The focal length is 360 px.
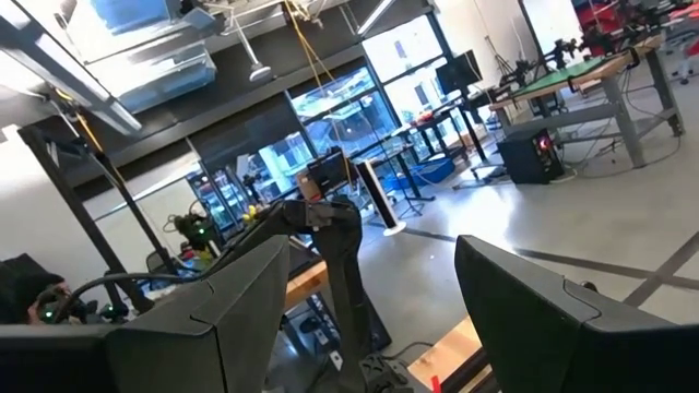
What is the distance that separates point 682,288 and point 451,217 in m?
2.202

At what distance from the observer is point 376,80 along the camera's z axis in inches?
191.70

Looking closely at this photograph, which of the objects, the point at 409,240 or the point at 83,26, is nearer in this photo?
the point at 83,26

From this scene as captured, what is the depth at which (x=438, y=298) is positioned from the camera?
248.8 centimetres

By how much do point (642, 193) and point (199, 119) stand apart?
4306mm

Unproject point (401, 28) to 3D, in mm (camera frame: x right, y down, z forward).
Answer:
(757, -2301, 4957)

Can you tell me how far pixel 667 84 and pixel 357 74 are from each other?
323.2 centimetres

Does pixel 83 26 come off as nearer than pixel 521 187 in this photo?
Yes

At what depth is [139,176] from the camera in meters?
4.151

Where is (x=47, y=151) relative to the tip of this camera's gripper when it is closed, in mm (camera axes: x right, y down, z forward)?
(-1192, -184, 1276)

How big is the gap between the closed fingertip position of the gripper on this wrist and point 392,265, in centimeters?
335.4

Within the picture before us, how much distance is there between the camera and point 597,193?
272.2cm

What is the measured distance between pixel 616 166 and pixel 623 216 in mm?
867

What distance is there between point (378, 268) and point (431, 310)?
113.3 cm

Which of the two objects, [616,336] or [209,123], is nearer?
[616,336]

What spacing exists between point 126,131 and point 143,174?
2.494ft

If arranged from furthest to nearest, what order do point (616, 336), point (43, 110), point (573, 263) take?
1. point (43, 110)
2. point (573, 263)
3. point (616, 336)

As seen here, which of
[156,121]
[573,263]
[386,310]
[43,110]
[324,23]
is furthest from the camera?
[324,23]

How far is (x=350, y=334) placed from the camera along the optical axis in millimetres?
521

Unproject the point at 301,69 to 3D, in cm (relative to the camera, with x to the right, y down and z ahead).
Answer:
(-58.7, -160.8, 460.5)

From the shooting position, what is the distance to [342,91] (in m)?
4.764

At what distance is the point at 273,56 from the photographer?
4522 mm

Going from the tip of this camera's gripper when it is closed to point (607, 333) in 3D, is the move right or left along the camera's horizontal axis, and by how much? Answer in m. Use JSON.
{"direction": "right", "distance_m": 0.031}

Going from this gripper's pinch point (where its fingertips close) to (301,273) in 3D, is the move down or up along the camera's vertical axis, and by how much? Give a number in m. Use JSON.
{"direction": "down", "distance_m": 0.349}

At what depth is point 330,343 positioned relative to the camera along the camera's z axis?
2.127 meters

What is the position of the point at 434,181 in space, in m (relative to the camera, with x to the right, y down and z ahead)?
(1.240, -0.165, 5.083)

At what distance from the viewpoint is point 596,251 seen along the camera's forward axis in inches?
83.93
